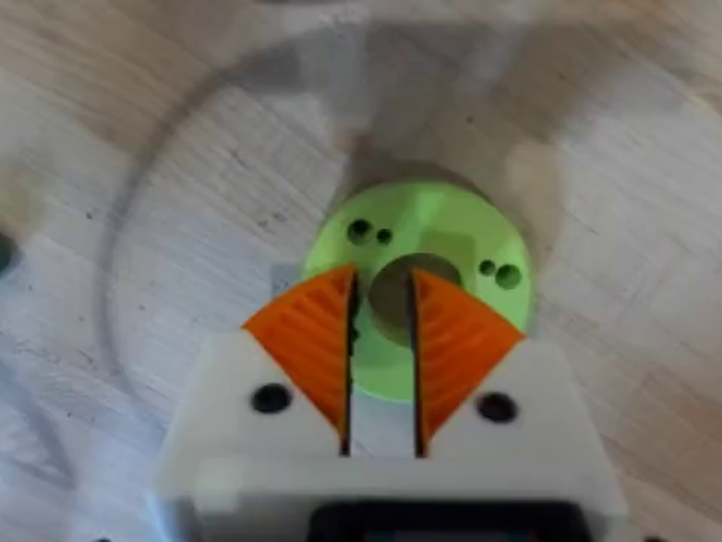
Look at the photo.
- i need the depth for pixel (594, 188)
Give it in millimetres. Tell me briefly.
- Around 213 mm.
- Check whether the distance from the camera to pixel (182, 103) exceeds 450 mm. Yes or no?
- no
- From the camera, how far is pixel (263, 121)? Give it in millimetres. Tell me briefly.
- It's 204 mm away.
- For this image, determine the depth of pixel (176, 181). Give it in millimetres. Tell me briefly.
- Estimated at 210 mm.
